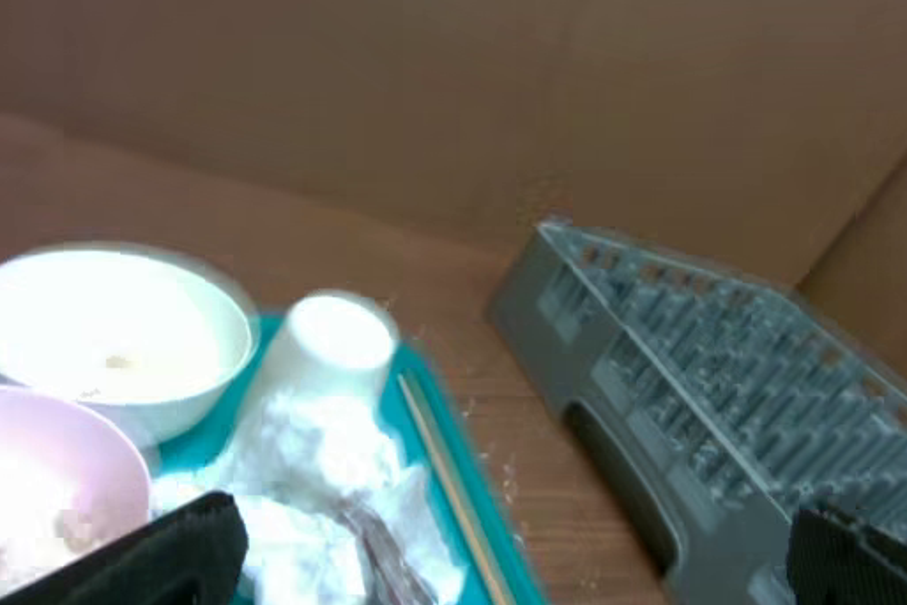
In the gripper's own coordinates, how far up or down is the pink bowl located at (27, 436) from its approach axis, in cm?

6.9 centimeters down

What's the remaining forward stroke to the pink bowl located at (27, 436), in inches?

approx. 4.4 inches

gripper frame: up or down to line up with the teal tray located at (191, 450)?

down

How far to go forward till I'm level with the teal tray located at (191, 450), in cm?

approx. 16.5 centimeters

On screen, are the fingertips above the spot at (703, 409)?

no

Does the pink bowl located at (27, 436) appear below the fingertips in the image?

no

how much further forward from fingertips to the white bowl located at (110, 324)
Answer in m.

approx. 0.209 meters

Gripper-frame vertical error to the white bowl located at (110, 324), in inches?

2.7 inches down

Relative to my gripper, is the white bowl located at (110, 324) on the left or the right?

left

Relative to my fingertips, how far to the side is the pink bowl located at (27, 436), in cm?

19.5 centimeters to the left

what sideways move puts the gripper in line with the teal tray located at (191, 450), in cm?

16.9 centimeters to the left

